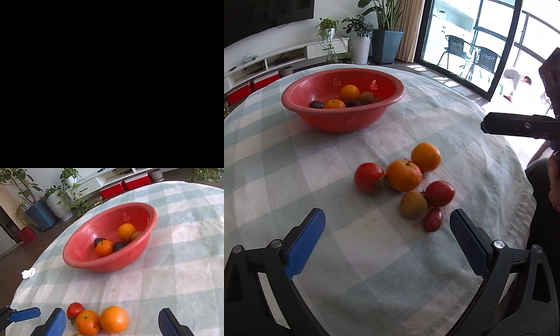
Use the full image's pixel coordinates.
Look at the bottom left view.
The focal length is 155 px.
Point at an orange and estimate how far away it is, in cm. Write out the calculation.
Position in the image: (114, 319)
Edge pixels: (100, 319), (129, 319)
Size in pixels = 129 - 100 = 29 px
Actual size ≈ 3.7 cm
Depth = focal length · actual size / size in pixels = 155 · 3.7 / 29 = 19.8 cm
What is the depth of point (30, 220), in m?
2.64
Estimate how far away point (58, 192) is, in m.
2.07
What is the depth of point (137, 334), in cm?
18.4
